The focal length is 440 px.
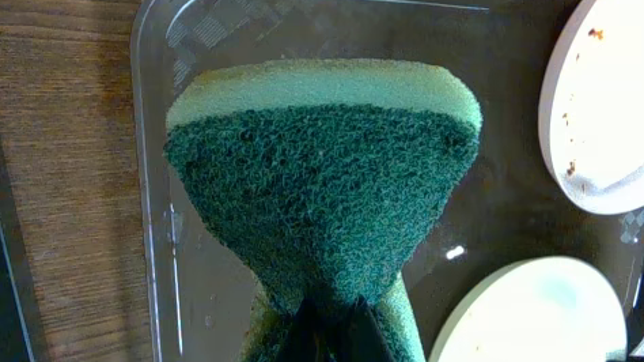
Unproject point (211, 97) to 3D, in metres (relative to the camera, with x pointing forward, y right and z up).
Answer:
(0.073, -0.018, 0.014)

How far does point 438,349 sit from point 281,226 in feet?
0.898

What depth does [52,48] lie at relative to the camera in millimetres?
193

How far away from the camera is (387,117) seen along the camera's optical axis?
70mm

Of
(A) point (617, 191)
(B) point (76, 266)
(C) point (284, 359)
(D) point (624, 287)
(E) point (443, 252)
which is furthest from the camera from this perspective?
(D) point (624, 287)

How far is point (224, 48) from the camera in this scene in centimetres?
21.6

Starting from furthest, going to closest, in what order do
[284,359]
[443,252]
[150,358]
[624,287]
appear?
[624,287] > [443,252] > [150,358] > [284,359]

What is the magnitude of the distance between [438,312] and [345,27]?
0.204 metres

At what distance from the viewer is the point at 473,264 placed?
0.312m

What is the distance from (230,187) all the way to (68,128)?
166mm

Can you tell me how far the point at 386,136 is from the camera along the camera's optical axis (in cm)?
7.1

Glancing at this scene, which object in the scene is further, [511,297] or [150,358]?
[511,297]

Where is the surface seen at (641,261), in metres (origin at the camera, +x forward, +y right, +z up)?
(0.380, 0.283, -0.072)

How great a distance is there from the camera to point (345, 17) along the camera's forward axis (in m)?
0.231

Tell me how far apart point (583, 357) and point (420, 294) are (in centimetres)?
17.8

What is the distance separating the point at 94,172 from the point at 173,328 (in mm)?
95

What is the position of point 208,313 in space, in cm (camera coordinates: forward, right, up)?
(25.3, -6.3, -7.4)

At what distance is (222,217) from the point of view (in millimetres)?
80

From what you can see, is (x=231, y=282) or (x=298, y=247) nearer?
(x=298, y=247)

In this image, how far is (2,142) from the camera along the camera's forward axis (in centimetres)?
19.7

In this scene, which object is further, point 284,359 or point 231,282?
point 231,282

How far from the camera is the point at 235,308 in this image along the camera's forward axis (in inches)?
10.16

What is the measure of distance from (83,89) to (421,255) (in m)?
0.218
